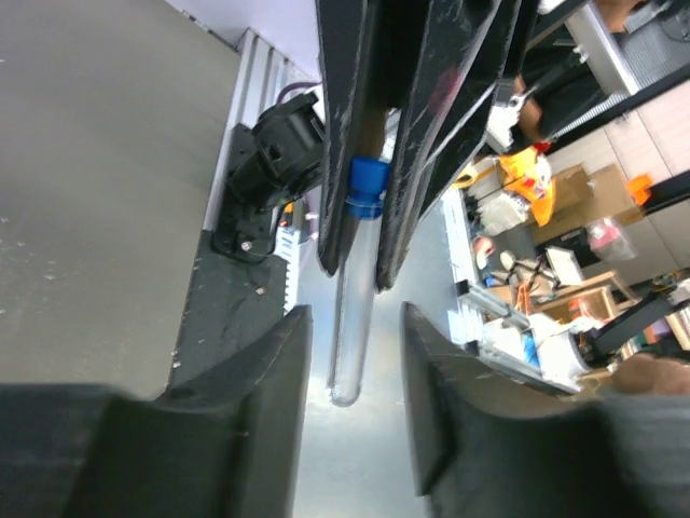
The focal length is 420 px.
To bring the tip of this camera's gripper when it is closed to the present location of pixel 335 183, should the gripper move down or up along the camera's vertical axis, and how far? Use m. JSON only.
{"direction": "up", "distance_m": 0.041}

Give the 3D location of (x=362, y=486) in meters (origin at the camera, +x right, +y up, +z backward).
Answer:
(0.014, -0.259, -0.479)

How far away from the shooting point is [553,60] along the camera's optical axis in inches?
50.03

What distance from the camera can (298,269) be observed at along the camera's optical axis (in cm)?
54.2

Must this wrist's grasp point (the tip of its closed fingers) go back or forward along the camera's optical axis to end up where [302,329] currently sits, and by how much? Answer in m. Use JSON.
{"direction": "back", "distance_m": 0.026}

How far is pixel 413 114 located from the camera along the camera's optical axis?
11.2 cm

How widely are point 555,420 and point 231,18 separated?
0.748 metres

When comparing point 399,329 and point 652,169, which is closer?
point 399,329

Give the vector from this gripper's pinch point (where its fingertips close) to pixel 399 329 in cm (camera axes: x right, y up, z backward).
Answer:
(7.4, -8.8, -49.6)

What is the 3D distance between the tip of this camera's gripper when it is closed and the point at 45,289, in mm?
306

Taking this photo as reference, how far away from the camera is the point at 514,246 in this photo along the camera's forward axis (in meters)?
3.806

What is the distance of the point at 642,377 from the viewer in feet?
3.680

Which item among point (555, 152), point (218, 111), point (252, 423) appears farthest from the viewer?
point (555, 152)

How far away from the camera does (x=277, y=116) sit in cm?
41.6

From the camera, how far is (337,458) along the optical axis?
0.471 meters

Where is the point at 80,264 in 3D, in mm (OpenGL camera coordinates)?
(-232, -4, -358)

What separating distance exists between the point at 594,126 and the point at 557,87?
12.182ft

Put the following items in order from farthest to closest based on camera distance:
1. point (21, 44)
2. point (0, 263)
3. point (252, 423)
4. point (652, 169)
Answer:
point (652, 169) > point (21, 44) > point (0, 263) > point (252, 423)

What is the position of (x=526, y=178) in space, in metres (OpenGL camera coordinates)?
(1.285, 0.592, -3.061)

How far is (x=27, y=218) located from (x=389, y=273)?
35.2cm

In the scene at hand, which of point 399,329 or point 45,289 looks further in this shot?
point 399,329

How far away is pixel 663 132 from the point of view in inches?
155.93

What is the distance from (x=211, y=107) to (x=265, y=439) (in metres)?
0.547

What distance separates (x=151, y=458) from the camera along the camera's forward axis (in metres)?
0.043

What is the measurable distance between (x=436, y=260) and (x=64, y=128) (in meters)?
0.620

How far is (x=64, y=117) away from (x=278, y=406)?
1.425ft
